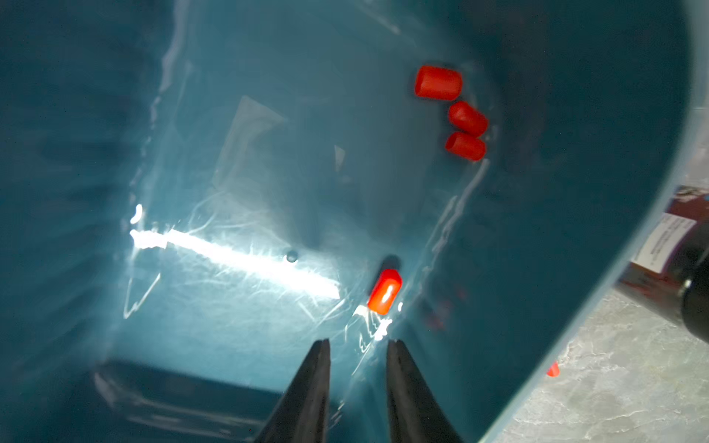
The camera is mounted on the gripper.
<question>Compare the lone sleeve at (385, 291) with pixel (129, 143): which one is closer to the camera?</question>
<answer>Pixel (129, 143)</answer>
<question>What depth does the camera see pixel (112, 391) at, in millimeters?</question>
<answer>125 millimeters</answer>
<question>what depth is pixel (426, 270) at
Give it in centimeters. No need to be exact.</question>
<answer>14 centimeters</answer>
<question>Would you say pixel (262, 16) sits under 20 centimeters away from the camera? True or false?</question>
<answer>True</answer>
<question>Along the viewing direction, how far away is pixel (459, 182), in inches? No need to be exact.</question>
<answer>5 inches</answer>
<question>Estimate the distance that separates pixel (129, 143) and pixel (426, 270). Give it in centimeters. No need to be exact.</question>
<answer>14 centimeters</answer>
